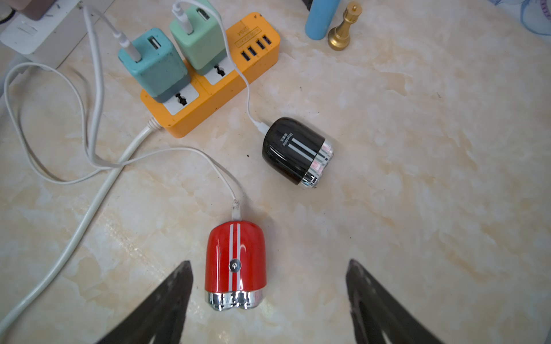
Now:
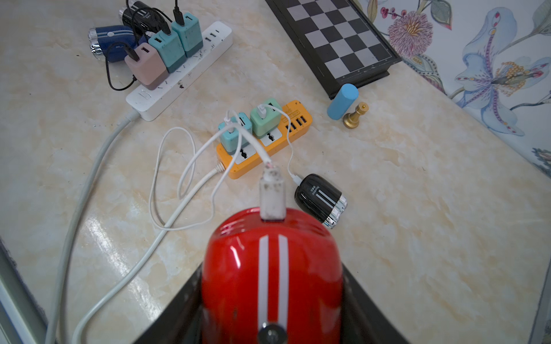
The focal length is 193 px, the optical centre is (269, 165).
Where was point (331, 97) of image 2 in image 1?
[309, 6]
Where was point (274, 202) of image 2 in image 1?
moved
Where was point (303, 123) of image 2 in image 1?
[267, 45]
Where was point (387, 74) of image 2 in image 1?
out of view
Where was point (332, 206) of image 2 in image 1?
[312, 159]
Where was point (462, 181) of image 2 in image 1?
[490, 105]
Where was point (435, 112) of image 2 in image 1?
[457, 14]
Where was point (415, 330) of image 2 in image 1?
[423, 297]
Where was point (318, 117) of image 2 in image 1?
[293, 39]
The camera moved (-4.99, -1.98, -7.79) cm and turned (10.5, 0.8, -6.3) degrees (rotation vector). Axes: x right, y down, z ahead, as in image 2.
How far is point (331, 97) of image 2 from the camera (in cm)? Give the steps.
Match in image 1: (309, 6)
Lens distortion: small, but non-square pixels can throw off triangulation
Estimated depth ~ 37.4 cm
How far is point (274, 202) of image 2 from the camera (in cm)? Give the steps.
Match in image 1: it moved, so can't triangulate
Estimated depth ~ 7.5 cm
